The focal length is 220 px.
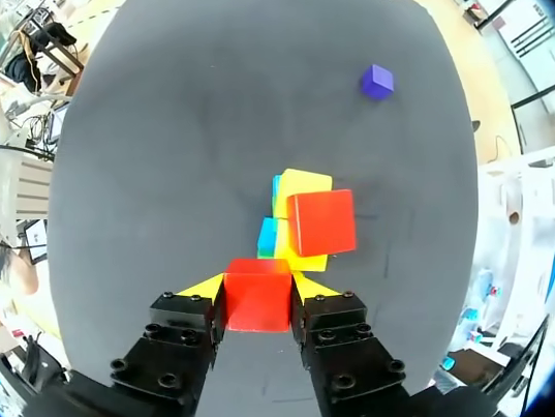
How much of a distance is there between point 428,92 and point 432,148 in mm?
99

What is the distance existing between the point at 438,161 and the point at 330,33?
240 mm

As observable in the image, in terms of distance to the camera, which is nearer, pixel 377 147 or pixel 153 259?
pixel 153 259

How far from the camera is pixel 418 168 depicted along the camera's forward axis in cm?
24.1

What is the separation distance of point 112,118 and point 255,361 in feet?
1.134

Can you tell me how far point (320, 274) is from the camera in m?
0.223

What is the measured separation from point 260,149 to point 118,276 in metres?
0.221

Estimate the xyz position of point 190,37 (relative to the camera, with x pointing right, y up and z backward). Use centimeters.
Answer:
(-11.3, 22.8, -20.9)

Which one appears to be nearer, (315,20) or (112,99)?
(112,99)

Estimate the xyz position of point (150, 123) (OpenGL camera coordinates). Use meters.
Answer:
(-0.143, 0.095, -0.204)

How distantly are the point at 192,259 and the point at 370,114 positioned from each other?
0.863 feet

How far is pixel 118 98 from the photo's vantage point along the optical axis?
0.197 meters

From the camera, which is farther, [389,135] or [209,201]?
[389,135]

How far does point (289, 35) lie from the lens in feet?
0.736

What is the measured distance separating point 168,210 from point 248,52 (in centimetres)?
21.0

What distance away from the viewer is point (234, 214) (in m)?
0.214

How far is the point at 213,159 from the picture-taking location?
0.696 feet

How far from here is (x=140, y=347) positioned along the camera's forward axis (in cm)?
4.8

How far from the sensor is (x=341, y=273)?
0.742 feet

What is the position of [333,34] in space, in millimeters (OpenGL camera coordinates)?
(84, 246, -232)

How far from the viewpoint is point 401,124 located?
0.239 m
